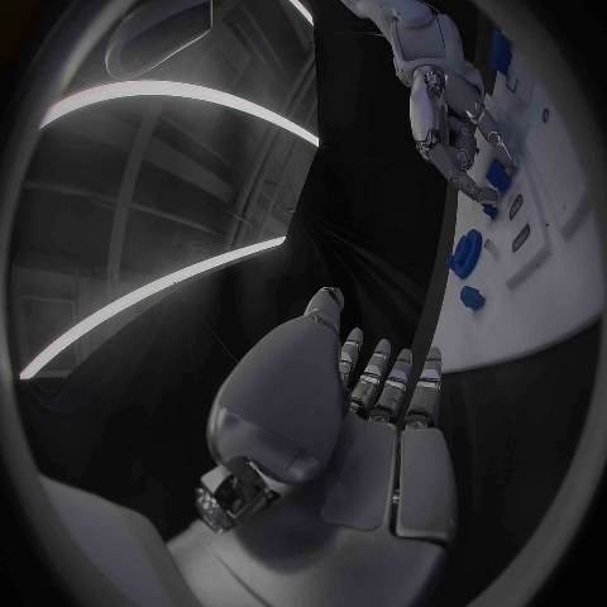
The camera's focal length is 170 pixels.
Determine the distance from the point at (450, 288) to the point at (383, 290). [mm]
919
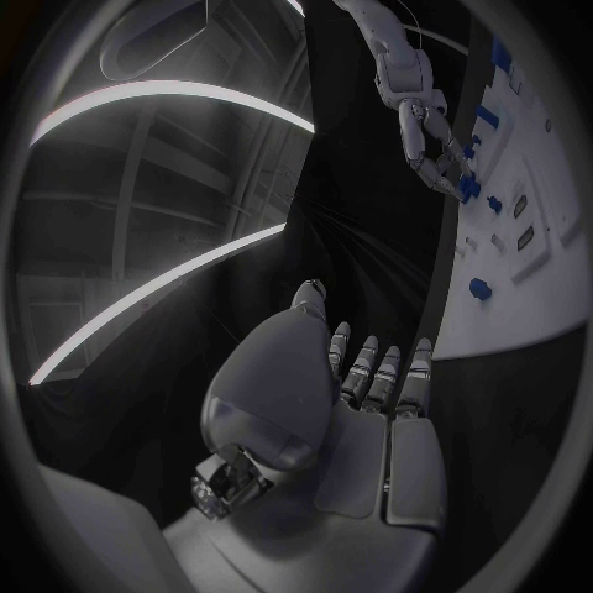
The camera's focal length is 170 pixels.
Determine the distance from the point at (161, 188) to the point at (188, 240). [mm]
816
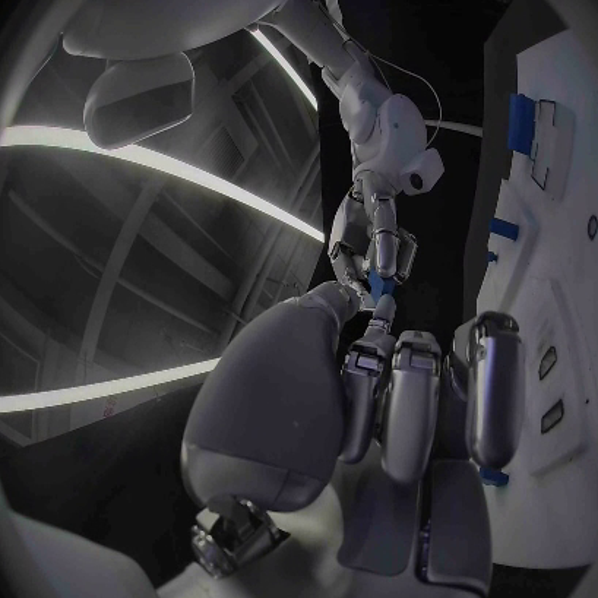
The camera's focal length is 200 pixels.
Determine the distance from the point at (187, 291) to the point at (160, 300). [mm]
357
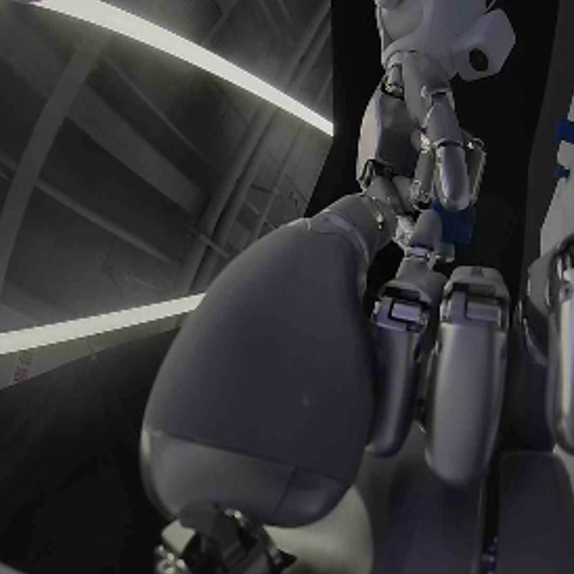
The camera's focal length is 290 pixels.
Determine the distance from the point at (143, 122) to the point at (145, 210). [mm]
619
